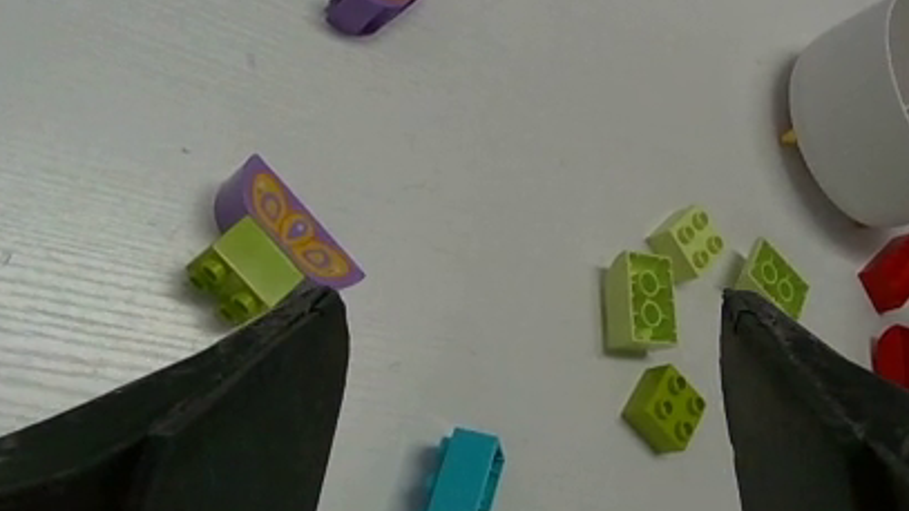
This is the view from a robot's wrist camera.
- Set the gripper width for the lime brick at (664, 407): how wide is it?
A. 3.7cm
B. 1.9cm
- A. 3.7cm
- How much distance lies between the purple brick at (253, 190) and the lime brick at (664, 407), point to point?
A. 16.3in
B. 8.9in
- B. 8.9in
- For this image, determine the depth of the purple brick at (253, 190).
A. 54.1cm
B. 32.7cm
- B. 32.7cm
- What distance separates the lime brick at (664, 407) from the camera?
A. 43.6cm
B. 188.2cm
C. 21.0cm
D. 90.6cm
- A. 43.6cm
